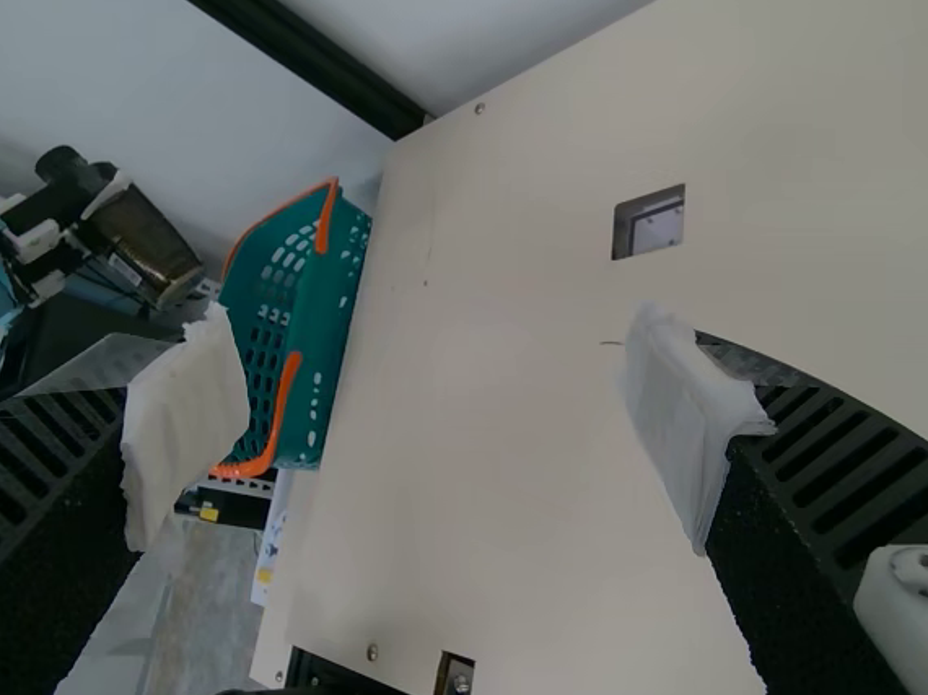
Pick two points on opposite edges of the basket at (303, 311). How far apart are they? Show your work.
Actual size ≈ 37.7 cm
Edge pixels: (249, 476), (310, 189)
Apparent size = √((310 - 249)² + (476 - 189)²) = 293 px
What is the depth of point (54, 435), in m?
0.08
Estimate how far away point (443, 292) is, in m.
0.64
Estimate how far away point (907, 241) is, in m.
0.35
